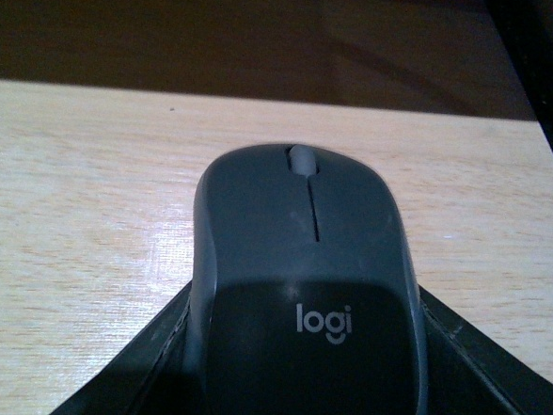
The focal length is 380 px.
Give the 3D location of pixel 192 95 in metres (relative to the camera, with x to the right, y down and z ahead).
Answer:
(-0.031, -0.042, 0.138)

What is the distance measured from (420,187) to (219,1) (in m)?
0.118

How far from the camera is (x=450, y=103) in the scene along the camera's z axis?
0.518ft

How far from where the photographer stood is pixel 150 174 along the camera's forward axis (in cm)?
12.1

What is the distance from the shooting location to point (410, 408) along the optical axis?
7.4cm

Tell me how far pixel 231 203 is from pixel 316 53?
0.323ft

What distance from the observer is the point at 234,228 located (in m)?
0.086

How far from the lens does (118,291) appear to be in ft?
0.338

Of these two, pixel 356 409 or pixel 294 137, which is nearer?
pixel 356 409

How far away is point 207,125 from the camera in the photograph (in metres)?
0.133

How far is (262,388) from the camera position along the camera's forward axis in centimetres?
7.0

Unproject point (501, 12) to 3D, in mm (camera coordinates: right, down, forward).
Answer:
(115, -99, 192)

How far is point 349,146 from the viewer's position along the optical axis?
0.139 m

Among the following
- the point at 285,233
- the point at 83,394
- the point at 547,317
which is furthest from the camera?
the point at 547,317

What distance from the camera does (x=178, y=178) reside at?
0.401 feet

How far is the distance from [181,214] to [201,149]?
0.084ft

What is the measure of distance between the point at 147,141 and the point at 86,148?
1.9 centimetres

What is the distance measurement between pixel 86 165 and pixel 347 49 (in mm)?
116

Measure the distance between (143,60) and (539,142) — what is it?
163 mm

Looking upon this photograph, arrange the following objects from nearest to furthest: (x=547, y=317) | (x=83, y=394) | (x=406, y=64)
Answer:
(x=83, y=394), (x=547, y=317), (x=406, y=64)

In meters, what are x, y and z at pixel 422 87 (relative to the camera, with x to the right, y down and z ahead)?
(0.062, -0.051, 0.160)

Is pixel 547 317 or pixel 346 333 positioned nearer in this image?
pixel 346 333
